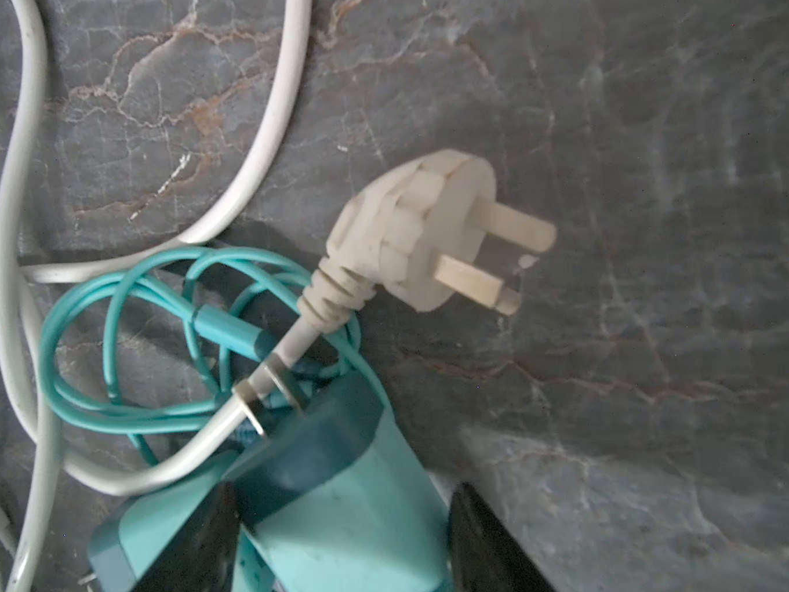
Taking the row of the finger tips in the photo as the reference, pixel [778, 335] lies above it.
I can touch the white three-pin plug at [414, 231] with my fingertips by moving 1.5cm to the right, 6.0cm up and 1.2cm forward.
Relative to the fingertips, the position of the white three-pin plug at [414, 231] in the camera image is higher.
